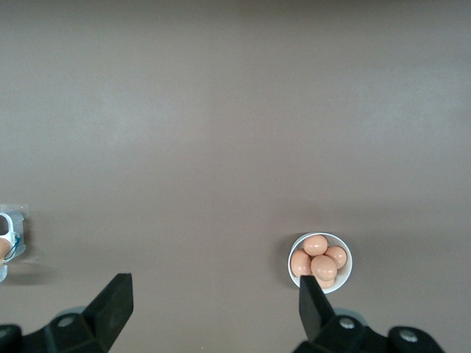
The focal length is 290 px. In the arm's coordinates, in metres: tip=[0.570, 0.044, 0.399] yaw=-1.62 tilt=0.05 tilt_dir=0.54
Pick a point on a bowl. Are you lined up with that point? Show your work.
Bowl: at (344, 272)
Spot straight below the gripper: (236, 193)
Gap right in the picture ≈ 0.201 m
Gap up in the picture ≈ -0.144 m
Picture right, in the arm's axes = (cos(yaw), sin(yaw)) = (cos(-1.62), sin(-1.62)) = (-0.049, -0.999)
Picture up, in the arm's axes = (-sin(yaw), cos(yaw)) = (0.999, -0.049)
Move = gap right × picture right + gap up × picture up = 0.201 × (-0.049, -0.999) + (-0.144) × (0.999, -0.049) = (-0.154, -0.194) m
Goal = tip + move = (0.570, 0.044) + (-0.154, -0.194) = (0.416, -0.150) m
Distance to move = √((-0.154)² + (-0.194)²) = 0.248 m
Lined up (within 0.02 m)? 0.248 ≥ 0.02, so no
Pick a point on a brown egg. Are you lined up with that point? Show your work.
Brown egg: at (322, 266)
Spot straight below the gripper: (236, 193)
Gap right in the picture ≈ 0.153 m
Gap up in the picture ≈ -0.123 m
Picture right, in the arm's axes = (cos(yaw), sin(yaw)) = (cos(-1.62), sin(-1.62)) = (-0.049, -0.999)
Picture up, in the arm's axes = (-sin(yaw), cos(yaw)) = (0.999, -0.049)
Move = gap right × picture right + gap up × picture up = 0.153 × (-0.049, -0.999) + (-0.123) × (0.999, -0.049) = (-0.130, -0.147) m
Goal = tip + move = (0.570, 0.044) + (-0.130, -0.147) = (0.440, -0.103) m
Distance to move = √((-0.130)² + (-0.147)²) = 0.196 m
Lined up (within 0.02 m)? 0.196 ≥ 0.02, so no
